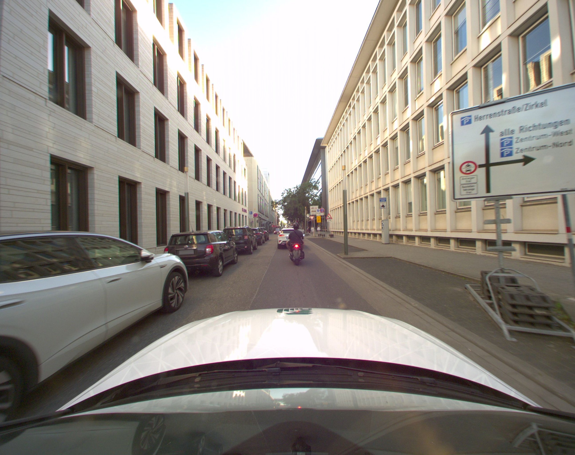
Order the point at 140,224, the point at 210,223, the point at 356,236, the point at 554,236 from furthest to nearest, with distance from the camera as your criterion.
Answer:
the point at 356,236, the point at 210,223, the point at 140,224, the point at 554,236

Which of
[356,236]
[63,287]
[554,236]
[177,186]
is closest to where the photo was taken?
[63,287]

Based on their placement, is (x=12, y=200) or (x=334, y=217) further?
(x=334, y=217)

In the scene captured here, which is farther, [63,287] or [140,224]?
[140,224]

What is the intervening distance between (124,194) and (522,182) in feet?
40.1

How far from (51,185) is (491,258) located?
13.8 meters

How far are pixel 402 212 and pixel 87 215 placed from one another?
15097 mm

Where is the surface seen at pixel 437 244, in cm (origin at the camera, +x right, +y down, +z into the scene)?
(729, 88, 1073)

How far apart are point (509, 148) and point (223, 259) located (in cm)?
756

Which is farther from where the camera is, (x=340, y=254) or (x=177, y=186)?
(x=177, y=186)

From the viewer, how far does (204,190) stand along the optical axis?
17474 mm

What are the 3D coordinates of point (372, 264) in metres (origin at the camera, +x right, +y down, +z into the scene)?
(3.17, 1.45, 8.39)

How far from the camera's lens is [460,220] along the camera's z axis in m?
9.16

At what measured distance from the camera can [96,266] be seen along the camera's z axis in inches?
97.6

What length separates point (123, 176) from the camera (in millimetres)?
8727

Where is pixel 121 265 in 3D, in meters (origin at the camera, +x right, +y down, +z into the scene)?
(-2.33, 0.53, 2.95)

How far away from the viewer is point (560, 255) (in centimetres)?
592

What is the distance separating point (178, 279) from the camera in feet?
13.6

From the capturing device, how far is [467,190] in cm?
389

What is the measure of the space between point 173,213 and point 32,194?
7005mm

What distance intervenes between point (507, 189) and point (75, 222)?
38.1 ft

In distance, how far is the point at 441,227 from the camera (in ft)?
33.9

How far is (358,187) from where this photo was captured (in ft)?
69.5
